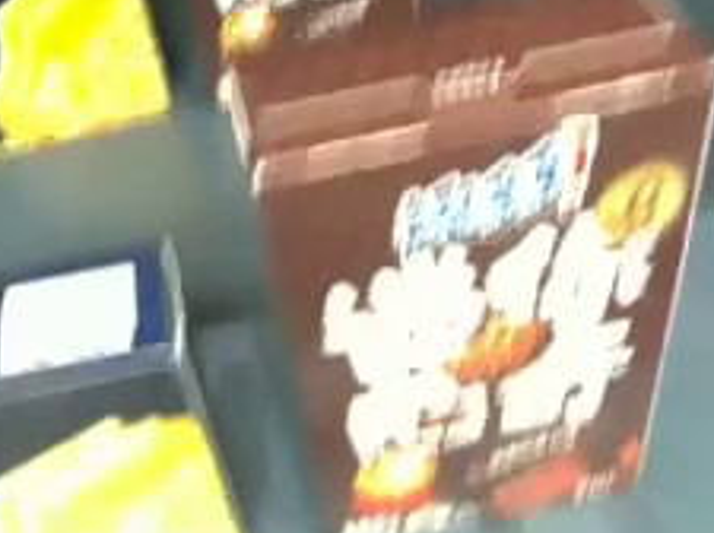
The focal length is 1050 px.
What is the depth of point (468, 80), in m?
0.20
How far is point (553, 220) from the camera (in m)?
0.21
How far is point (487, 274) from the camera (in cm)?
22.0
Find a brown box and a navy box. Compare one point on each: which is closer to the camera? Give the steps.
Brown box: pixel (474, 144), depth: about 19.5 cm
Navy box: pixel (23, 509), depth: about 25.5 cm
Depths: 19.5 < 25.5
Closer to the camera: brown box
